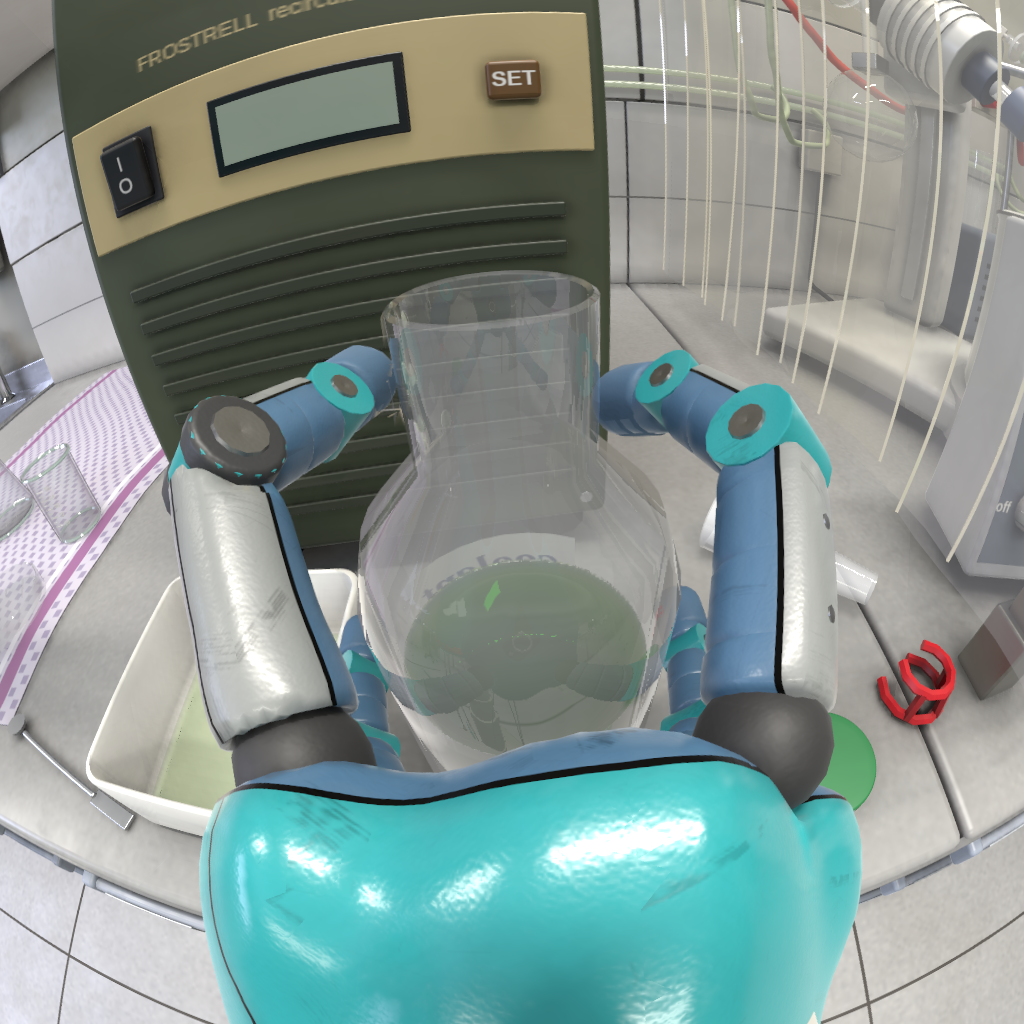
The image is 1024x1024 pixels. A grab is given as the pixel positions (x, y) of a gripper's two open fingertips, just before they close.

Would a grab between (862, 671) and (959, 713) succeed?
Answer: Yes

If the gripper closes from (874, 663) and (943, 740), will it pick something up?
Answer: Yes

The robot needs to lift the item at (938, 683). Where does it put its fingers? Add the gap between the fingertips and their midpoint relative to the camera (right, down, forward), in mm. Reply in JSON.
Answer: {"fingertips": [[882, 655], [953, 728]], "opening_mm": 55, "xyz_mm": [197, 87, 179]}

